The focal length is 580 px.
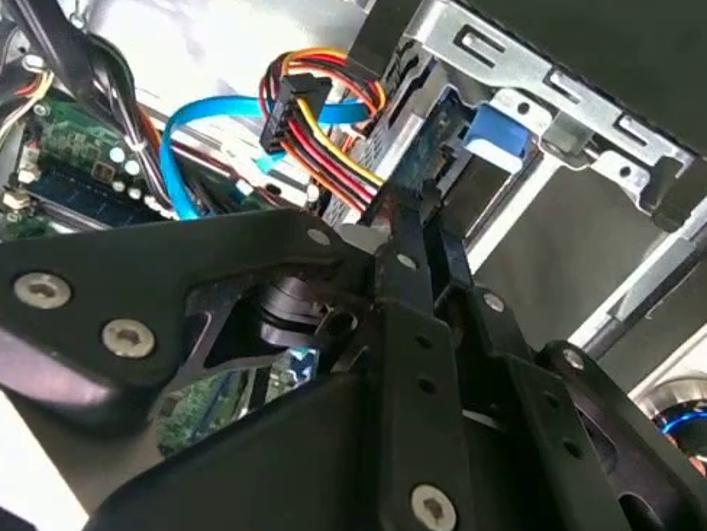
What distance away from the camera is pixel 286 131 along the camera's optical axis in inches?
6.39

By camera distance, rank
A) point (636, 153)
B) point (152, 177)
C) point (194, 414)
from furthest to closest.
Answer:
point (194, 414), point (152, 177), point (636, 153)

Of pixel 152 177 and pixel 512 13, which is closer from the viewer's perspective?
pixel 512 13

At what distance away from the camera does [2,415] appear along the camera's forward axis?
0.218ft

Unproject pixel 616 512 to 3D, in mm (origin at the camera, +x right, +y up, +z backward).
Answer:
(35, -33, -75)

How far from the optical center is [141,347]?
0.230 ft

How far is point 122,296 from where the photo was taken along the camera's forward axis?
76 mm

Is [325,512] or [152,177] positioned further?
[152,177]

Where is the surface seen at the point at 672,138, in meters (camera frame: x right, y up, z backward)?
(0.081, 0.032, -0.141)

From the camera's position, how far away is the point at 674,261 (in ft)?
0.530

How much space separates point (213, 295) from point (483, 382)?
0.051 m

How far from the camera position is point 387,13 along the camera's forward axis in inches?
5.08

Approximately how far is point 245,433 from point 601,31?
113mm

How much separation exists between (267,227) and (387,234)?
34mm

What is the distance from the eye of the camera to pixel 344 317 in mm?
108

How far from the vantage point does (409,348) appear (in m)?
0.088

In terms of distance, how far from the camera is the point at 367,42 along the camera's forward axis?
133 mm

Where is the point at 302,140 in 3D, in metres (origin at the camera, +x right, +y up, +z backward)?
(-0.014, 0.035, -0.163)

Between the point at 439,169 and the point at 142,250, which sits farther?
the point at 439,169

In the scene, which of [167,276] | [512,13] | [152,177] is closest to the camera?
[167,276]

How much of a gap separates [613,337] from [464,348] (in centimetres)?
8.0

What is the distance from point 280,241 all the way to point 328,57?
103 millimetres

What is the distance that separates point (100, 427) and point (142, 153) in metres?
0.207
